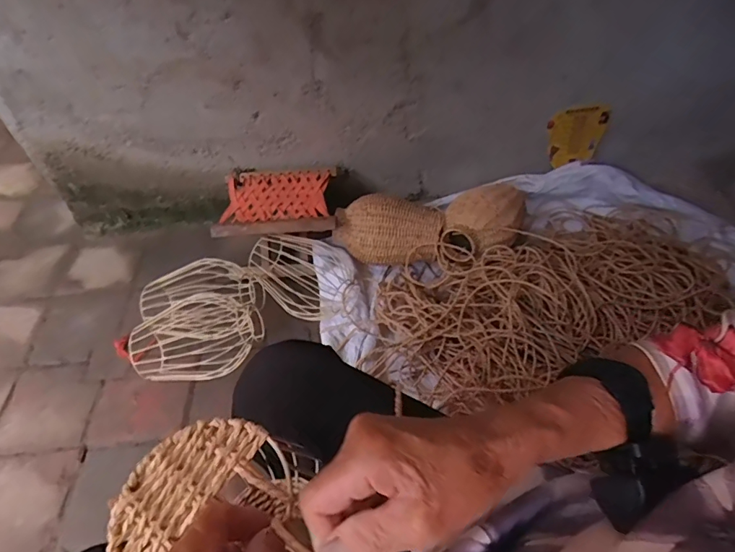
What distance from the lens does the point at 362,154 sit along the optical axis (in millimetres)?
1246

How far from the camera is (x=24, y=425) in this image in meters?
0.981

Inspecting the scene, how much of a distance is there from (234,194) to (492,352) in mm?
720

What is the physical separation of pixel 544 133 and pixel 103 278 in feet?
4.141

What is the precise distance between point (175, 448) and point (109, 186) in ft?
3.684

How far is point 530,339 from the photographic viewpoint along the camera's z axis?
2.994 ft

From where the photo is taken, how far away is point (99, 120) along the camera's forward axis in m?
1.072

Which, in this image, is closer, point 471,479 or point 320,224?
point 471,479

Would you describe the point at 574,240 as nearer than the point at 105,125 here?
No

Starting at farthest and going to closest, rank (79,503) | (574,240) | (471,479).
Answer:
(574,240) → (79,503) → (471,479)

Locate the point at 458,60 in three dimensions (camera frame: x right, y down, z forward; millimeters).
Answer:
(232, -553, 1175)

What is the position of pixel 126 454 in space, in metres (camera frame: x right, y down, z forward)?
(-0.485, 0.360, 0.923)

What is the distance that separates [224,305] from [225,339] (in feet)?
0.341

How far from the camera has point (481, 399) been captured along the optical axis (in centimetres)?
92.0

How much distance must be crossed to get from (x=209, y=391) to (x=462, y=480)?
2.814 ft

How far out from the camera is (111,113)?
105.5cm

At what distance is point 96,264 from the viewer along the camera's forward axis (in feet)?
4.121

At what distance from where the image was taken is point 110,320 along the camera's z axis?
1.152m

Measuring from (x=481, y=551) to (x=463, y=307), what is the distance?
2.274ft

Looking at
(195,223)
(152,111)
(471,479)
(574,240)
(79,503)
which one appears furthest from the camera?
(195,223)

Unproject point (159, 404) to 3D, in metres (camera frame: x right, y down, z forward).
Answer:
(-0.448, 0.277, 0.985)

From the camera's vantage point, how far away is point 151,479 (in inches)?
12.27
